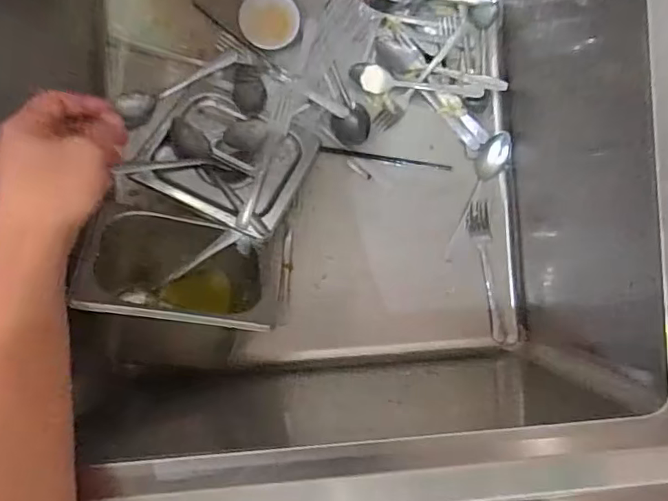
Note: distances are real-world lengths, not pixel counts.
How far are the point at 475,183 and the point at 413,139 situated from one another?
0.097 m

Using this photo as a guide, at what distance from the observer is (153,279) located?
0.602 metres

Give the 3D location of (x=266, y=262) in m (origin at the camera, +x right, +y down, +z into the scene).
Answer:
(-0.083, 0.015, 0.669)

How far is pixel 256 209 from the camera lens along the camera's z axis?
0.621m

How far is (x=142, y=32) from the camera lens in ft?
2.201

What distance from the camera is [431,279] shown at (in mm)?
675

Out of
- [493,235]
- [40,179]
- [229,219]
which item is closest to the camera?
[40,179]

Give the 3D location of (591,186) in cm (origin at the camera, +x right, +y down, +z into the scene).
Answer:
(33.0, -8.2, 66.4)

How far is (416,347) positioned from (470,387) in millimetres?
86

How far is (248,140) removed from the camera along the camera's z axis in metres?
0.641

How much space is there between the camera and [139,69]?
66.8 centimetres

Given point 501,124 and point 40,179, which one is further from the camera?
point 501,124

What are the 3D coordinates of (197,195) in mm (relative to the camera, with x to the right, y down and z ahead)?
(-155, -63, 620)

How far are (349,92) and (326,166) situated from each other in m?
0.101

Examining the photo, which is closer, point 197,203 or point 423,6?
point 197,203

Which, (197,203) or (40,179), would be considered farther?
(197,203)

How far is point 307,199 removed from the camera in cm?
67.4

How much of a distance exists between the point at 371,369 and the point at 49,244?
0.410 metres

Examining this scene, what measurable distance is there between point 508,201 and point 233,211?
1.115ft

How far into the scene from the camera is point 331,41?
2.203 ft

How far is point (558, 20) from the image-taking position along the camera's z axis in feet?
2.105

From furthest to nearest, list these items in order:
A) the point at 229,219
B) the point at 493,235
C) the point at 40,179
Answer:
the point at 493,235, the point at 229,219, the point at 40,179

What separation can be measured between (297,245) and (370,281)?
102 mm
